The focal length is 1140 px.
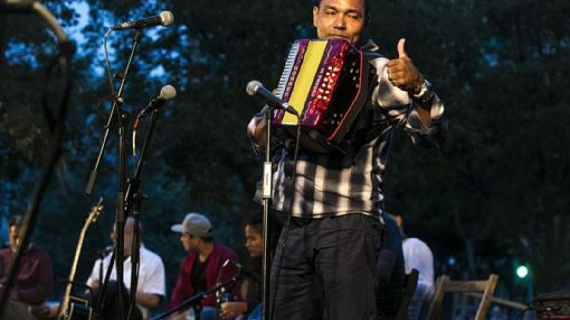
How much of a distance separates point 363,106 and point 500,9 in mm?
21254

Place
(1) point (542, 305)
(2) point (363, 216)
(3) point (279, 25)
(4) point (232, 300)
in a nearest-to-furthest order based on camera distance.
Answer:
(2) point (363, 216) < (1) point (542, 305) < (4) point (232, 300) < (3) point (279, 25)

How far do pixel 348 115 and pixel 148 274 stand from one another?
19.8ft

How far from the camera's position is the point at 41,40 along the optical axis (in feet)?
68.3

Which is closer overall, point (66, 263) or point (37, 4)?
point (37, 4)

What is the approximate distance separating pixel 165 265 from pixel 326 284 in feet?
127

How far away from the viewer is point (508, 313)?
107 feet

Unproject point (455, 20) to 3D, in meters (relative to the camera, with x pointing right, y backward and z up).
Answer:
(3.41, -22.89, 2.79)

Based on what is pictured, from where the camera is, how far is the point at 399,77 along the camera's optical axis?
13.1 ft

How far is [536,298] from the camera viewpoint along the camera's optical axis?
632 centimetres

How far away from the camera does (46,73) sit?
2.48 meters

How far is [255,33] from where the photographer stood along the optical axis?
68.8 ft

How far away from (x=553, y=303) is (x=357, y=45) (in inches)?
94.8

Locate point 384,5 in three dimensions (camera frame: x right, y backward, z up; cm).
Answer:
(179, -2058, 278)

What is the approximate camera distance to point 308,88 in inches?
167

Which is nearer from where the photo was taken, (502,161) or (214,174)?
(214,174)

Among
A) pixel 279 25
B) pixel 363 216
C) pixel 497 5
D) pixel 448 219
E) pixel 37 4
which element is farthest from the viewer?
pixel 448 219

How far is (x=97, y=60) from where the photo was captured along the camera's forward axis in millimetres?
22344

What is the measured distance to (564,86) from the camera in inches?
976

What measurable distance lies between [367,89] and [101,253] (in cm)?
501

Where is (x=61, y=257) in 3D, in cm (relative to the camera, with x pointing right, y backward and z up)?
(-927, -4738, -403)

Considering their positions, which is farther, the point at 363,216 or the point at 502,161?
the point at 502,161

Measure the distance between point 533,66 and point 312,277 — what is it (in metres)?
21.4
